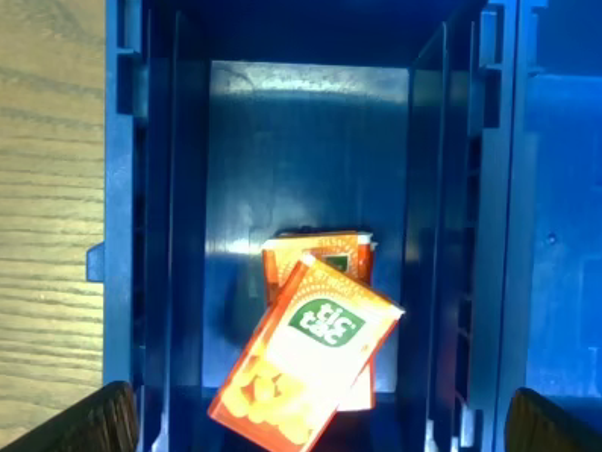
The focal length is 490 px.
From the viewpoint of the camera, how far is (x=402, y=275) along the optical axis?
0.20 m

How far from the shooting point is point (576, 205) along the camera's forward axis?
0.20m

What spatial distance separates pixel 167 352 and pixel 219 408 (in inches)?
1.11

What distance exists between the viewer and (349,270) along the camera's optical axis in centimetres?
16.6

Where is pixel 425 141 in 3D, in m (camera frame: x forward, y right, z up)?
(0.173, 0.044, 0.030)

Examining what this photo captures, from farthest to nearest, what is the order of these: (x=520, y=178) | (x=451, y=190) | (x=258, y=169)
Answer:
(x=258, y=169)
(x=451, y=190)
(x=520, y=178)

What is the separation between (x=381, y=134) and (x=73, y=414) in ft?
0.50

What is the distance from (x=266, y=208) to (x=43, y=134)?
0.323 feet

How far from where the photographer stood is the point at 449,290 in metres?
0.14

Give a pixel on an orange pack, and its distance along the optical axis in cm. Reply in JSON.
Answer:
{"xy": [308, 358], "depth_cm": 15.6}

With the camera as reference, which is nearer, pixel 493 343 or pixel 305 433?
pixel 493 343

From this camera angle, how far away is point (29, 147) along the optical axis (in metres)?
0.21

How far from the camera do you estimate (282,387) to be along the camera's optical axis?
0.521ft

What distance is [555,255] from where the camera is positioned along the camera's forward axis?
7.86 inches

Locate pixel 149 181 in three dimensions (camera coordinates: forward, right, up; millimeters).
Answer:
(131, -40, 12)

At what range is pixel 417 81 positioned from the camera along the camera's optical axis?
0.19 meters

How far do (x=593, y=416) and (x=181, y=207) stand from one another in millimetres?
184

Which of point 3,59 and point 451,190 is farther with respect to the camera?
point 3,59
